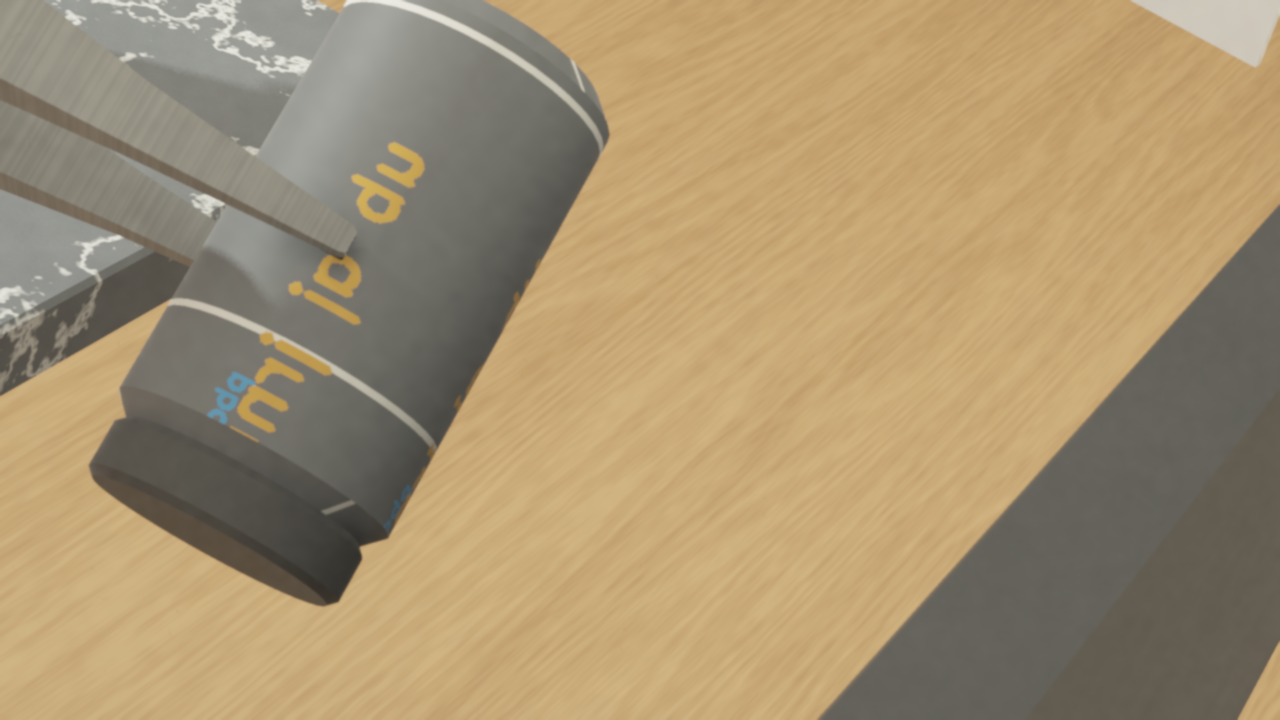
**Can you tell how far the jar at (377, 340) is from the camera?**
About 0.59 m.

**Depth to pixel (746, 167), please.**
About 2.99 m.

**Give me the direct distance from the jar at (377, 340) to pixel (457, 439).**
About 1.84 m.

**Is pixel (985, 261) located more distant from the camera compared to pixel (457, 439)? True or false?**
True.

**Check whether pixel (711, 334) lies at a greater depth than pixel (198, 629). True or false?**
True.

